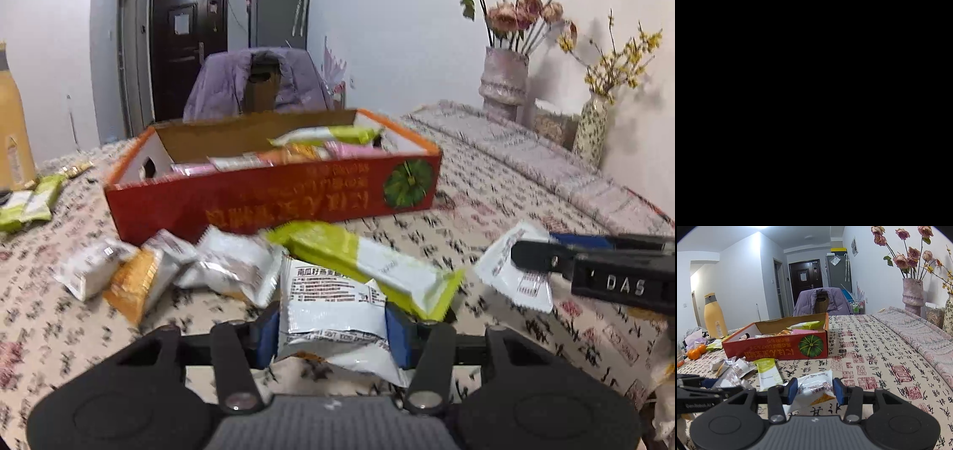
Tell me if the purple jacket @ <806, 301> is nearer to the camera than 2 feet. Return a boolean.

False

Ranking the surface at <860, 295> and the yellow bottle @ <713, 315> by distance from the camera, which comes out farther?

The surface at <860, 295>

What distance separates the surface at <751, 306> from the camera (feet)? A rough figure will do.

Approximately 9 feet

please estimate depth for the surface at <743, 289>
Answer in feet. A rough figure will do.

Approximately 8 feet

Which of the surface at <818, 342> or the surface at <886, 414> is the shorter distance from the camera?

The surface at <886, 414>

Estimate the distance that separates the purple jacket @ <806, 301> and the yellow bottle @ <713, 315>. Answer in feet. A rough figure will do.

Approximately 3 feet

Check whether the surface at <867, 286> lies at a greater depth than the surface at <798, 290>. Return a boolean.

False

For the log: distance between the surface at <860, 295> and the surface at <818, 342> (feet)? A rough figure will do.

Approximately 7 feet

